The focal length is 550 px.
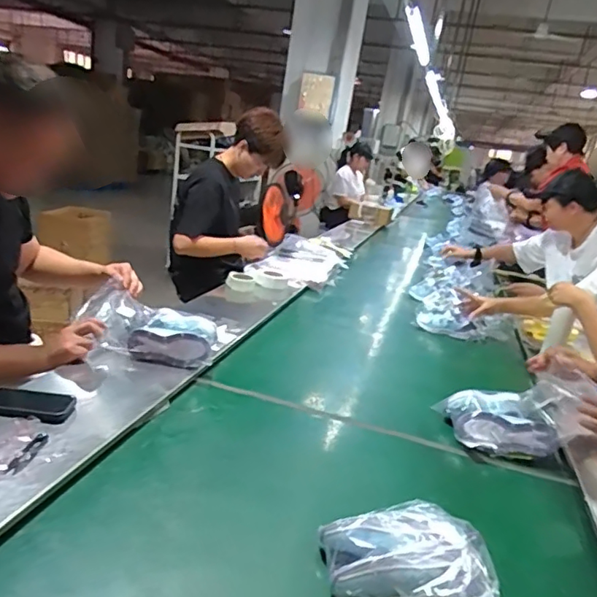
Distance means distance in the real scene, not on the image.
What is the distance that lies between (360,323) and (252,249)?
2.038 ft

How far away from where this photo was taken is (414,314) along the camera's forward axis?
1960mm

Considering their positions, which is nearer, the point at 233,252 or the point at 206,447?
the point at 206,447

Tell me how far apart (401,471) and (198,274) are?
149.5cm

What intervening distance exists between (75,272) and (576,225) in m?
2.052

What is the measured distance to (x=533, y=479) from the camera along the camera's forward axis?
3.362 feet

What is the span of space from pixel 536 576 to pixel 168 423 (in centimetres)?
66.0

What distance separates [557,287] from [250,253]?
1132mm

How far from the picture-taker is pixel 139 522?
29.68 inches

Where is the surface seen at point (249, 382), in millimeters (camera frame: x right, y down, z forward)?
(-125, 213, 1353)

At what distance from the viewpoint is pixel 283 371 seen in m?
1.458

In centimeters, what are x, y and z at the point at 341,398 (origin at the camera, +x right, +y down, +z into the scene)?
(11.7, 27.8, 149.2)

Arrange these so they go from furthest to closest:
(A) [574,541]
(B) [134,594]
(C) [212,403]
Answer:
(C) [212,403] → (A) [574,541] → (B) [134,594]

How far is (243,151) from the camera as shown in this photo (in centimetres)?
217.8

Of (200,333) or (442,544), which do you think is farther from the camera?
(200,333)

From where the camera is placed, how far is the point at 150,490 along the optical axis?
2.711 ft

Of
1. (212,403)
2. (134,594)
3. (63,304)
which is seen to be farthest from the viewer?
(63,304)

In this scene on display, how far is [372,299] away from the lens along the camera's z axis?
232.6cm

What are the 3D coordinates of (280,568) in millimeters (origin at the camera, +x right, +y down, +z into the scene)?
(-25, 363, 711)

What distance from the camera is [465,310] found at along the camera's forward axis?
191.1cm

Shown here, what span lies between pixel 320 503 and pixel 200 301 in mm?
1014

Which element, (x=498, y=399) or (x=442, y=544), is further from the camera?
(x=498, y=399)

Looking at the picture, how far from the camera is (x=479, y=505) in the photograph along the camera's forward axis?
952 millimetres
